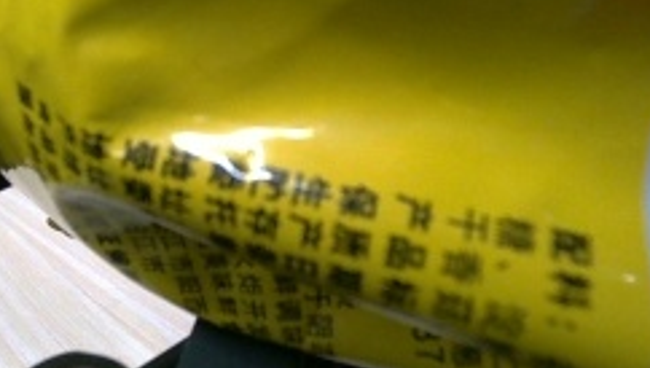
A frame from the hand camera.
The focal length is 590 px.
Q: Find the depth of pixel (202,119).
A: Roughly 56 millimeters.
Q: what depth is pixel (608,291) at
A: Roughly 53 millimeters.
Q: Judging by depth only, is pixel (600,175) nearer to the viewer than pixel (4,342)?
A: Yes.
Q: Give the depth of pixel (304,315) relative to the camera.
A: Roughly 64 millimeters.
